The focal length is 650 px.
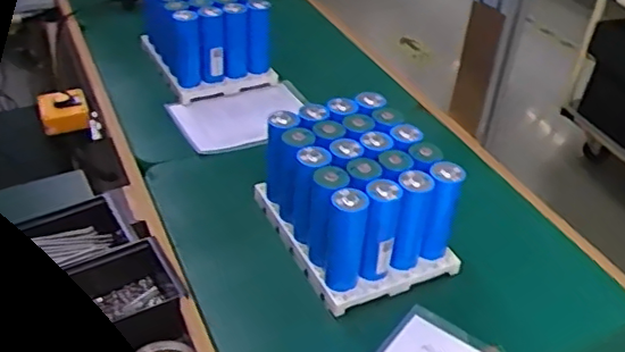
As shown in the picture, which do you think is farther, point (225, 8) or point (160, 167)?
point (225, 8)

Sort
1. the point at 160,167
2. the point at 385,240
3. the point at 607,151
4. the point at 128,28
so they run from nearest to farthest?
the point at 385,240, the point at 160,167, the point at 128,28, the point at 607,151

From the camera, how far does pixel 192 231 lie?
0.87 meters

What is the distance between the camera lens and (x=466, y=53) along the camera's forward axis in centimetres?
108.8

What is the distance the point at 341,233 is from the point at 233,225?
0.20 m

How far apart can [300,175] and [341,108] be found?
0.430ft

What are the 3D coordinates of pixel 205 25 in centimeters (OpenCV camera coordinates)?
(-17.8, -24.9, 107.9)

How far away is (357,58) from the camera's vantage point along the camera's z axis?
1.31m

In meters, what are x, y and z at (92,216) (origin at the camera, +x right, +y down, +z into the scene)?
(-0.285, 0.052, 0.845)

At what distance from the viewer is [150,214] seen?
0.90 metres

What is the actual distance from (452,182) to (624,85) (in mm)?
1872

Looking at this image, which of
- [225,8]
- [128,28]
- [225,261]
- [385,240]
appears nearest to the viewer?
[385,240]

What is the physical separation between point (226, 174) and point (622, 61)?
6.023ft

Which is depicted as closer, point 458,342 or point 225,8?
point 458,342

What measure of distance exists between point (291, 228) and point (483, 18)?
0.47 meters

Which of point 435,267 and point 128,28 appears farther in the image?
point 128,28

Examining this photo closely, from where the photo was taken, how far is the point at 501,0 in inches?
38.17

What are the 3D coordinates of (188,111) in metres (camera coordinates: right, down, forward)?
(-0.215, -0.111, 1.124)

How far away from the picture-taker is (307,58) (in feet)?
4.28

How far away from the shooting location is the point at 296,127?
80.5 centimetres

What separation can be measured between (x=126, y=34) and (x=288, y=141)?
0.70m

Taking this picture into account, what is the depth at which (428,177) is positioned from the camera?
2.414 ft

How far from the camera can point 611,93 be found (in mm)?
2367
